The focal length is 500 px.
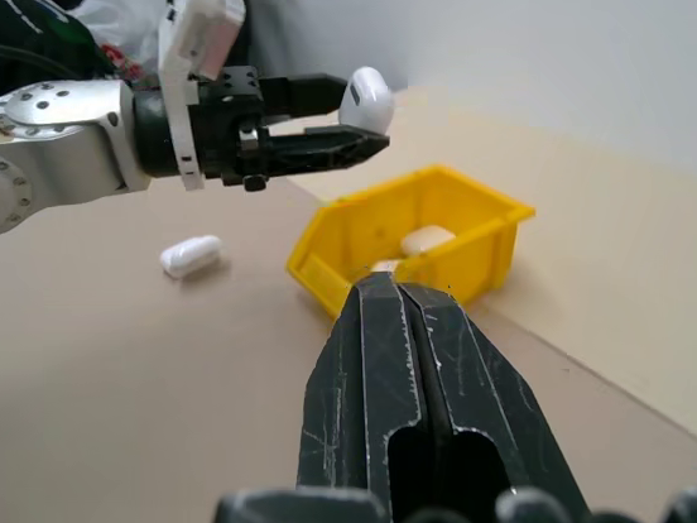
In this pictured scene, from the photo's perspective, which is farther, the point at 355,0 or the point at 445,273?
the point at 355,0

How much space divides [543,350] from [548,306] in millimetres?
51

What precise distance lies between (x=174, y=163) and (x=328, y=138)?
0.091 meters

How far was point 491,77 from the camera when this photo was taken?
0.745 m

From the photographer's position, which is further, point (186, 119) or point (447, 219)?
point (447, 219)

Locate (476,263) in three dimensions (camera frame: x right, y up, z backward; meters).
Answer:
(0.099, -0.001, -0.380)

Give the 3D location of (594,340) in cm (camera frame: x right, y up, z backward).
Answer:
(18.4, -5.9, -36.4)

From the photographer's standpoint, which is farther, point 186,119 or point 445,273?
point 445,273

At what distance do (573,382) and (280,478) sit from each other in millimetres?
204

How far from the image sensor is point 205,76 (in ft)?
0.880

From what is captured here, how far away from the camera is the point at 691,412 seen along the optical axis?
1.009ft

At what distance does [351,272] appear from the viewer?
0.442m

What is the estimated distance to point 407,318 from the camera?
2.83 inches

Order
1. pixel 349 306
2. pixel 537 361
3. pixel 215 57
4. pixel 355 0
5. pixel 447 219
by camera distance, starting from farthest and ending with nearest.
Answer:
1. pixel 355 0
2. pixel 447 219
3. pixel 537 361
4. pixel 215 57
5. pixel 349 306

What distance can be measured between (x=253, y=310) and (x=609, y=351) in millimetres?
276

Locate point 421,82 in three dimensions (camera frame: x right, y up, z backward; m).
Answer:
(0.127, 0.310, -0.860)

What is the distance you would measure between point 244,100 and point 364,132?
73 millimetres

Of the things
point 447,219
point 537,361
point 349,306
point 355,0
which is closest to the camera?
point 349,306

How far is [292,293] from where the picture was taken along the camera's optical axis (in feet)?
1.399

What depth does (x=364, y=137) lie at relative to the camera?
0.302 metres

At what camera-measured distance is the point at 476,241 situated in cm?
36.6

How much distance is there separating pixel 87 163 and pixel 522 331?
0.312 metres

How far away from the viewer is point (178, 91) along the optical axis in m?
0.266
